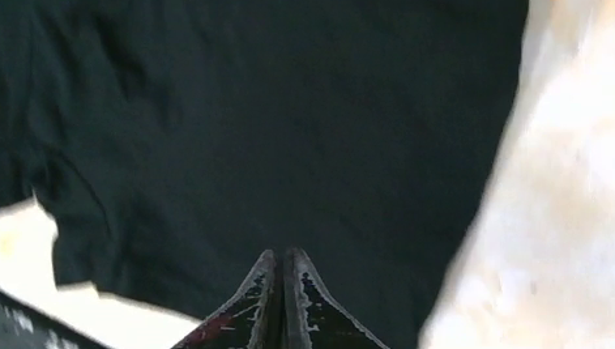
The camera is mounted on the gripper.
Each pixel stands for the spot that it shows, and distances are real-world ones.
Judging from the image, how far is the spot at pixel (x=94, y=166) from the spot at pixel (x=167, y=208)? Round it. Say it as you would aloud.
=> four centimetres
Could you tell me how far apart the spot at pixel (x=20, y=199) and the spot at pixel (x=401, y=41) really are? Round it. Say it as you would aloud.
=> twenty-one centimetres
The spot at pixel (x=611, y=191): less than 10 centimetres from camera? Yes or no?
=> no
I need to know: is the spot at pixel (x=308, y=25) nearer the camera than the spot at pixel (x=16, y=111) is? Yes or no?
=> yes
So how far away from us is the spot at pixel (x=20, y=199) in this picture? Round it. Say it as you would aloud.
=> twenty-nine centimetres
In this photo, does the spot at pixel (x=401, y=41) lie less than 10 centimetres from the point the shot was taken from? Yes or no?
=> no
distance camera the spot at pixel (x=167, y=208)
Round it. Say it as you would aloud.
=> twenty-six centimetres
